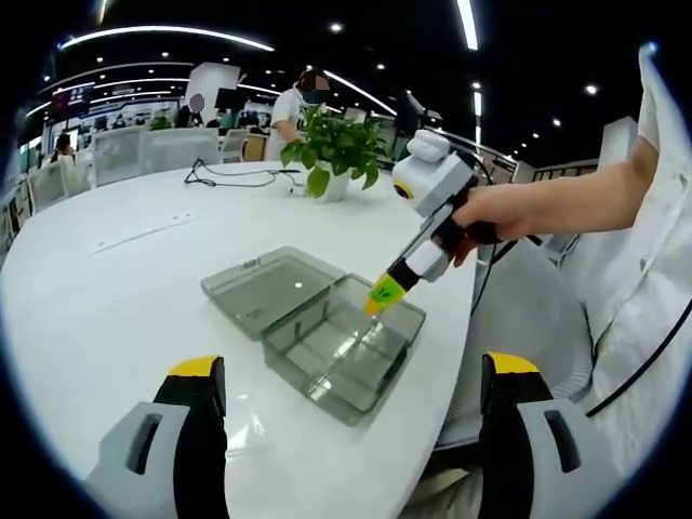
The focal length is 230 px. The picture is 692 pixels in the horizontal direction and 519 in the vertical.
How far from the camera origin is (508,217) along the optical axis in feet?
0.601

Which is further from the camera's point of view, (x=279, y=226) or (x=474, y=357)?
(x=279, y=226)

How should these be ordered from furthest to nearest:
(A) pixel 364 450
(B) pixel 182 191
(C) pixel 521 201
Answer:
(B) pixel 182 191
(C) pixel 521 201
(A) pixel 364 450

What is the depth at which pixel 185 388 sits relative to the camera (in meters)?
0.058

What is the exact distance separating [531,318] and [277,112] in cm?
162.0

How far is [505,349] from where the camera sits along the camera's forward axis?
22.7 cm

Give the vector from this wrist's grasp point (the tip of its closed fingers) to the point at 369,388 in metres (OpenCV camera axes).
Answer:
(0.015, 0.074, 0.089)

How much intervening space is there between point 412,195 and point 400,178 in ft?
0.068

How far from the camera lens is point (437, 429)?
0.558ft

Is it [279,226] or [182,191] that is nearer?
[279,226]

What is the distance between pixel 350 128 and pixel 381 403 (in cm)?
67.0

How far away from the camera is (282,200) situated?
63.4 centimetres

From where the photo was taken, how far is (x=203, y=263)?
0.305 metres

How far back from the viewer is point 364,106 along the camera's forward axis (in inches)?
183.65

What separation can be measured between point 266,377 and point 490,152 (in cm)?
598.3

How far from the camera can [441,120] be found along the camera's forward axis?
445.8 centimetres

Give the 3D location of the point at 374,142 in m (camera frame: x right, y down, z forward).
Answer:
(0.073, -0.354, 0.627)

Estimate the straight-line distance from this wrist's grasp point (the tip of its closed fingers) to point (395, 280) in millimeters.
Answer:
109

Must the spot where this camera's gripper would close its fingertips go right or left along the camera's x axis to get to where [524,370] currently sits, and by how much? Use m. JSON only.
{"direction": "right", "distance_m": 0.076}

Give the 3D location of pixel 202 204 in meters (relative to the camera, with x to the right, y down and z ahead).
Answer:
(-0.378, -0.137, 0.483)

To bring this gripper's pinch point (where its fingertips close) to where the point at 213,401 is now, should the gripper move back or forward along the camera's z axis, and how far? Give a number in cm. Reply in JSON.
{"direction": "back", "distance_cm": 5.4}

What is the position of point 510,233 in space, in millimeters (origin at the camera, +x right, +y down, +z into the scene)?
(170, -27, 197)

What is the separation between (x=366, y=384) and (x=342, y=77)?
563.0cm

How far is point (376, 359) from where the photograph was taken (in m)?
0.241

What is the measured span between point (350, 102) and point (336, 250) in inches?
220.32

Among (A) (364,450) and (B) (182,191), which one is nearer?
(A) (364,450)

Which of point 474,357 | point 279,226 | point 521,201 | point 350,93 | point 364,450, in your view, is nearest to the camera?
point 364,450
